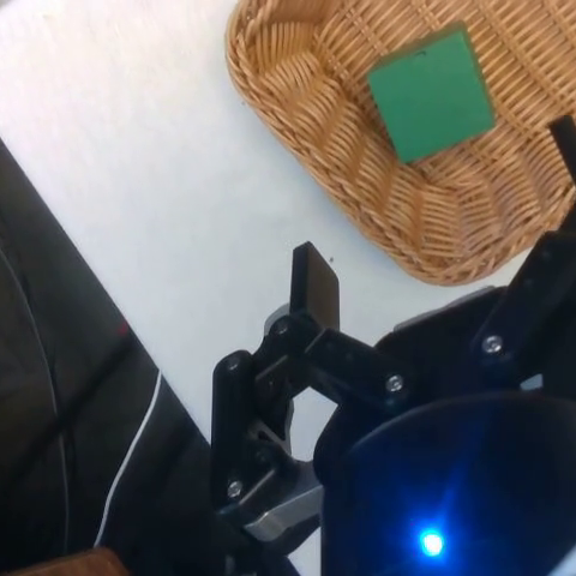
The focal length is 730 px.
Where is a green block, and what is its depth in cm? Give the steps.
Pixel: (431, 94)
Opposite edges: (380, 117), (479, 74)
Span in the image = sqrt((479 - 380)^2 + (117 - 74)^2) = 108 px
True span: about 5.2 cm
Distance = focal length * true span / span in the image = 730 * 5.2 / 108 = 35.1 cm
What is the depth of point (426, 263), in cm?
40.9
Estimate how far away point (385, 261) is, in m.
0.48
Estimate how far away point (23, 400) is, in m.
1.66
